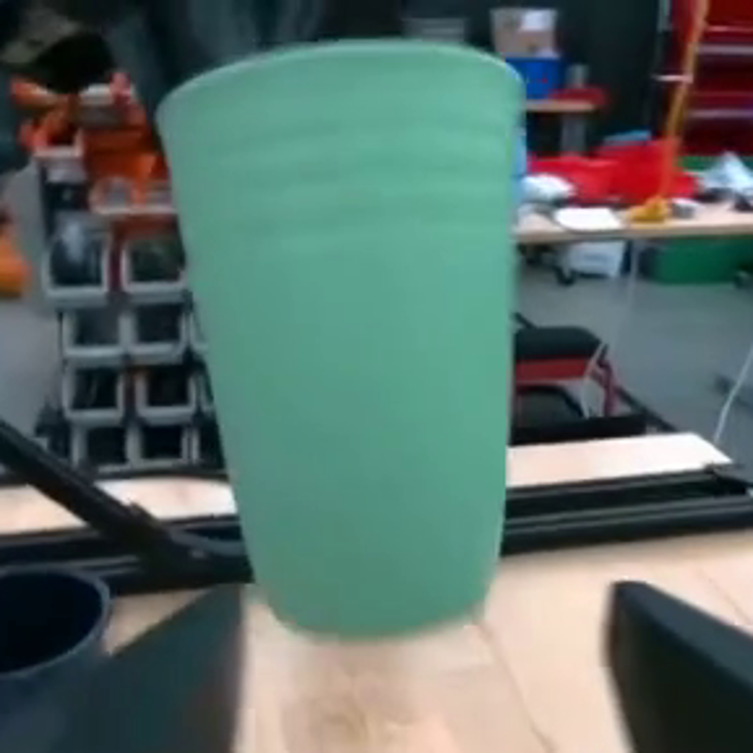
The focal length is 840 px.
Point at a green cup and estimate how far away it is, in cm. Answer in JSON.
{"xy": [342, 142], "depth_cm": 16.2}
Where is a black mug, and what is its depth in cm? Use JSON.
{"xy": [6, 642], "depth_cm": 46.3}
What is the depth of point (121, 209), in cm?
202.7
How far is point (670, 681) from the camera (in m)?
0.087
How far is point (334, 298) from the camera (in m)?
0.171
